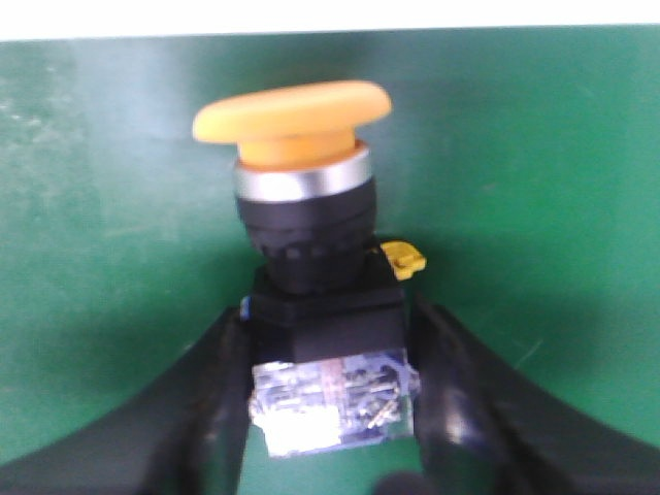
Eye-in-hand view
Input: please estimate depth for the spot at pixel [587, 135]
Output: 132mm
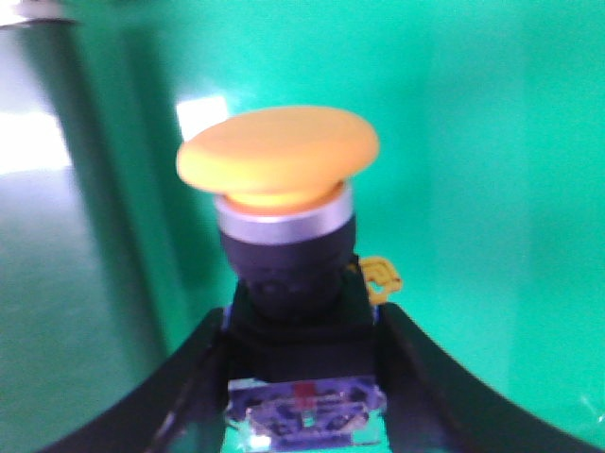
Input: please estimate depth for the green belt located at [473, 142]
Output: 212mm
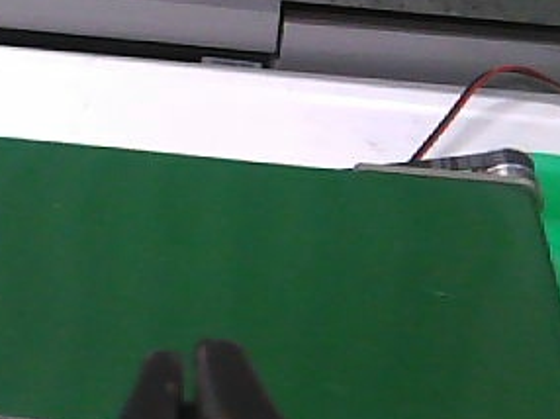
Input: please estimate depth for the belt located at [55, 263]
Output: 347mm
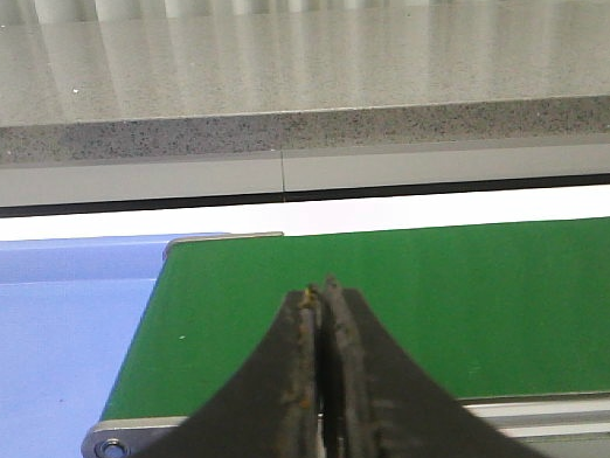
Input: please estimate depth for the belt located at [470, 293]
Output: 314mm
